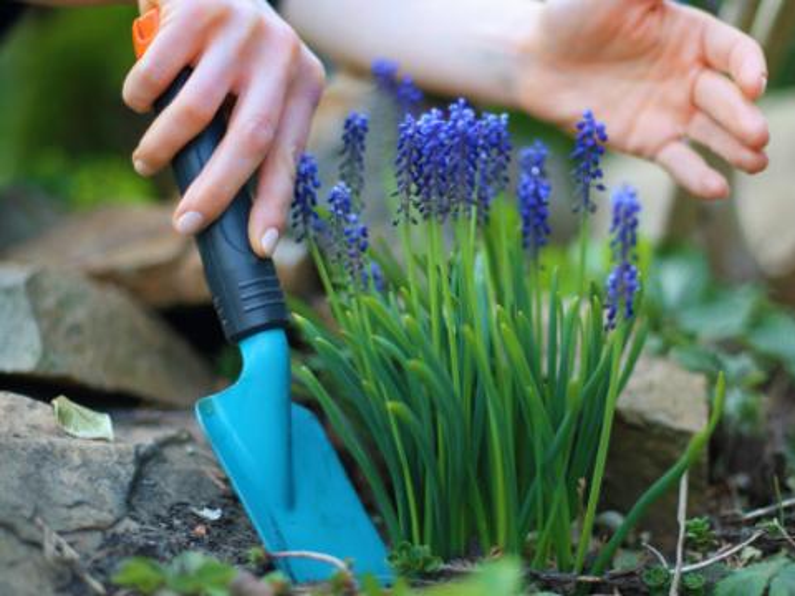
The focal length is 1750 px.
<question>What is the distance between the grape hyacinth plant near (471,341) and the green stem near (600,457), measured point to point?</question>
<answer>Roughly 7.9 centimetres.</answer>
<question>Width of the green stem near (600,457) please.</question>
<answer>Roughly 0.5 centimetres.</answer>
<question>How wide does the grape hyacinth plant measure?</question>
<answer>15.7 centimetres or so.</answer>
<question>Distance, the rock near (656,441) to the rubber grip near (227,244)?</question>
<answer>25.1 centimetres or so.</answer>
